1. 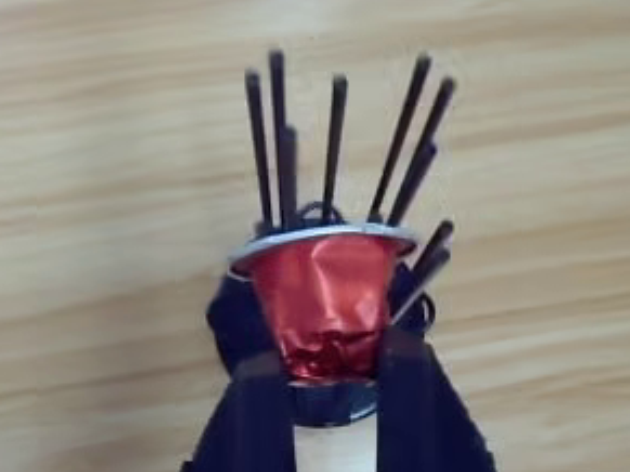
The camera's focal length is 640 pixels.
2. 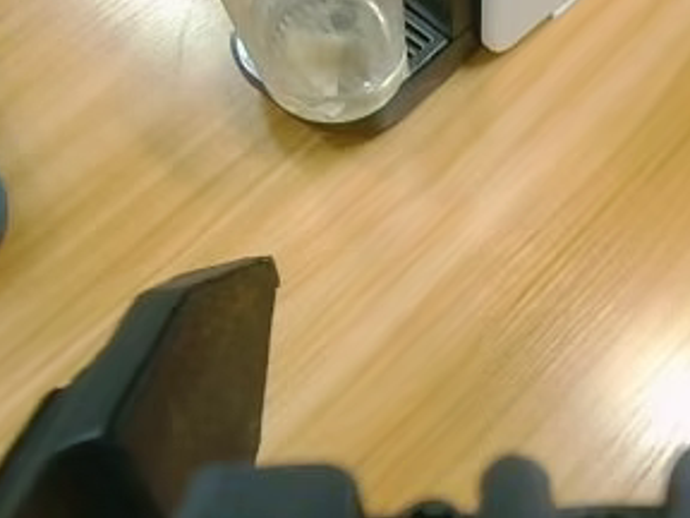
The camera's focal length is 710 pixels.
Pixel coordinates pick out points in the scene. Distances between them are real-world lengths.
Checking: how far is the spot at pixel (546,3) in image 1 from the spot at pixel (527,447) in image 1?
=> It's about 257 mm.
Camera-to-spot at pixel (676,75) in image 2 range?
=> Approximately 338 mm.
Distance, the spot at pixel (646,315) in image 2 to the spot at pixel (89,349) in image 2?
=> About 233 mm, straight-line.
